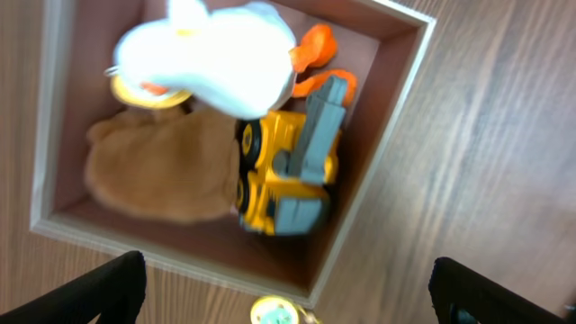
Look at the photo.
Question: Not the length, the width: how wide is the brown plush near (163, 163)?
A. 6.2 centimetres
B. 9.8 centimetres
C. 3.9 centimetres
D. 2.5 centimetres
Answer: B

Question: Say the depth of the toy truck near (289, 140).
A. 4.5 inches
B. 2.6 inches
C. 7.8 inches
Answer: C

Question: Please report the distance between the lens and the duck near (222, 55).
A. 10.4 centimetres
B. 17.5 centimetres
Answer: B

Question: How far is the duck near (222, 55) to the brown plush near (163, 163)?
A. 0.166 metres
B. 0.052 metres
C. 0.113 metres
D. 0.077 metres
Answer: D

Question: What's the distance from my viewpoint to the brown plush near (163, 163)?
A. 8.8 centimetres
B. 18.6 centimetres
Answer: B

